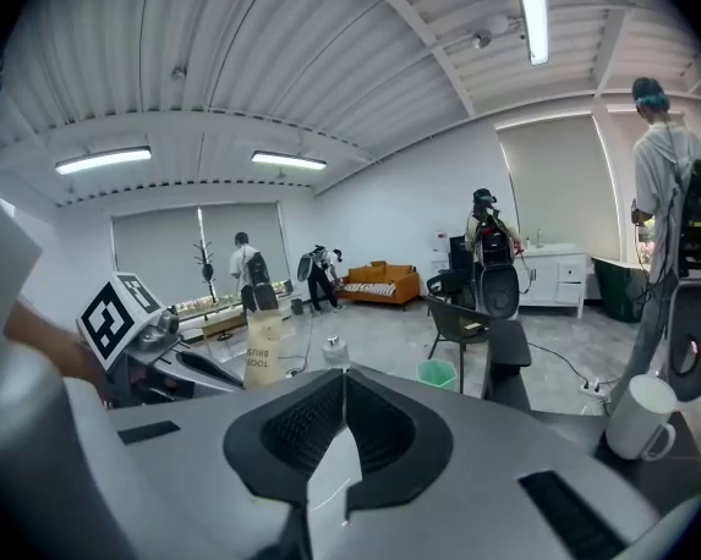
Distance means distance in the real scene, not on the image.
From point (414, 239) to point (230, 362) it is 3.26 m.
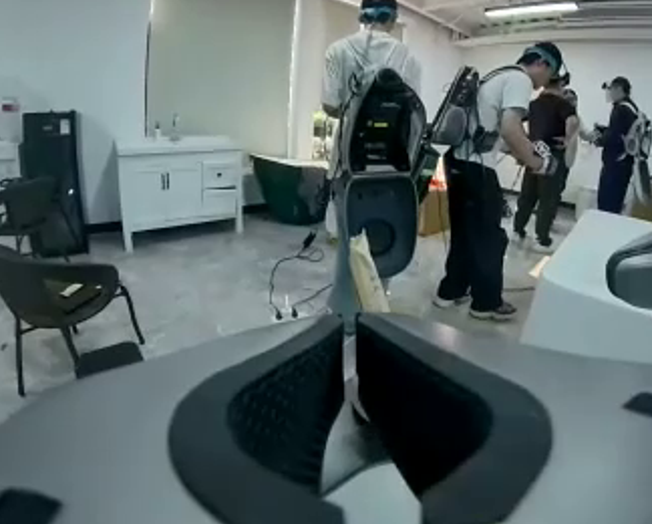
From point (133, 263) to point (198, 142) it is 1.10 m.
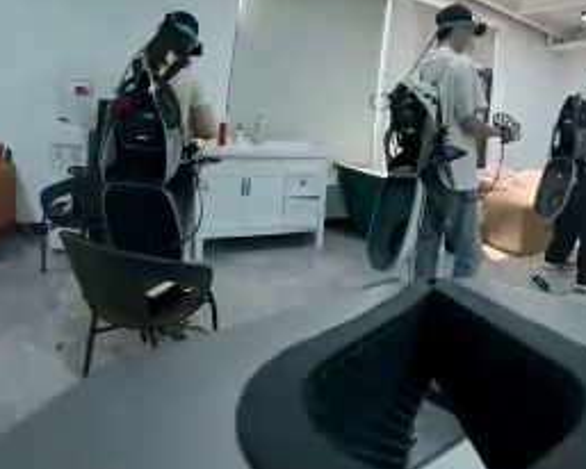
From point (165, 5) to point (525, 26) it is 4.49 m.
